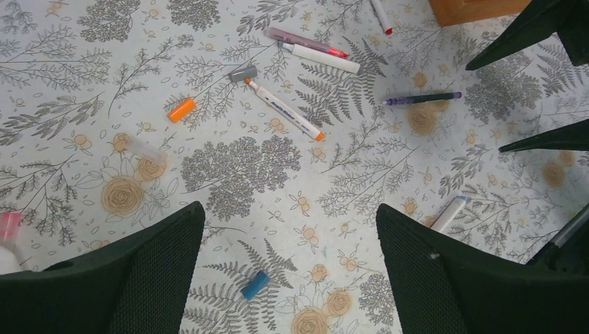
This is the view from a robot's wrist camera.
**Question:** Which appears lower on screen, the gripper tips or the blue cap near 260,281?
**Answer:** The blue cap near 260,281.

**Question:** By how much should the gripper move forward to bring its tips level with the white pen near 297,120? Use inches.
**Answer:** 7.2 inches.

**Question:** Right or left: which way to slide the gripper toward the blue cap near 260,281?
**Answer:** Left.

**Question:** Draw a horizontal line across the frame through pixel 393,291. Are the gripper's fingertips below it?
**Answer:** No.

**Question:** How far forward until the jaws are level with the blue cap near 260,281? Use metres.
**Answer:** 0.028 metres.

